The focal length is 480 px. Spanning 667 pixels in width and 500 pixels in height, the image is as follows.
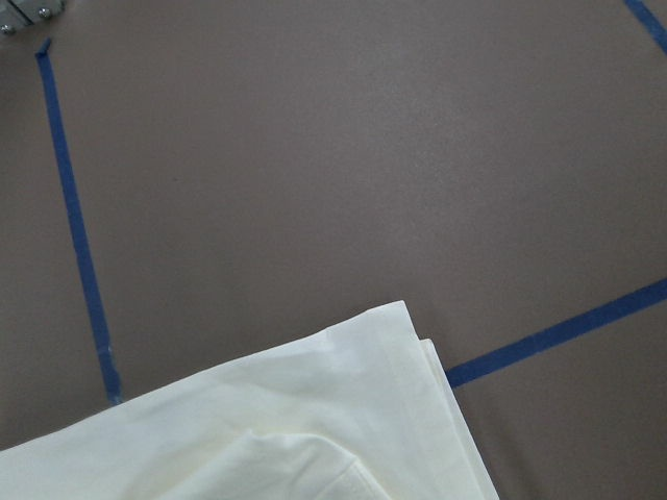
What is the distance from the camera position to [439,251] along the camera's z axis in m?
0.28

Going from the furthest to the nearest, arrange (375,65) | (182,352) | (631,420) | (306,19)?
(306,19), (375,65), (182,352), (631,420)

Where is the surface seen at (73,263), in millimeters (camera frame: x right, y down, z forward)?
(-174, 10, 320)

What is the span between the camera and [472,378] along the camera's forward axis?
0.26 m

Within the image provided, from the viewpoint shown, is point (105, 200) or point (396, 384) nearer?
point (396, 384)

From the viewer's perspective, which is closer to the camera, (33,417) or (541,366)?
(541,366)

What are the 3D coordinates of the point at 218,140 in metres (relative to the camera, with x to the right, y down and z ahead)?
(-0.080, -0.075, 0.332)

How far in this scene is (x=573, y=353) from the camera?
0.26 metres

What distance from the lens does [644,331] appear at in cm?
25.2

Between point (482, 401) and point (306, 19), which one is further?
point (306, 19)

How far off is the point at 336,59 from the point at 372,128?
0.06m

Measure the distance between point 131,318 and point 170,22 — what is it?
0.23 metres

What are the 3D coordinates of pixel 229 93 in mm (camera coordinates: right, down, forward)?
(-75, -111, 343)

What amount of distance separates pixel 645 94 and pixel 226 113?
27.0 centimetres

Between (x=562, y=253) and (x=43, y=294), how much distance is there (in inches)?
12.75

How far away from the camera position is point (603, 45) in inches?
12.13

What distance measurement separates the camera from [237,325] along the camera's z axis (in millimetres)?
288

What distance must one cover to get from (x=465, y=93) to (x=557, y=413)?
199 mm

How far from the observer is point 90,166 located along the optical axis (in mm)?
342

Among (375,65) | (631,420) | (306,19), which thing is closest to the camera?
(631,420)

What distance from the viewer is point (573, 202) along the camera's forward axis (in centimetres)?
28.0

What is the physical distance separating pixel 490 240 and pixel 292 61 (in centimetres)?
18.7

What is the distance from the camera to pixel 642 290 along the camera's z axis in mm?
259
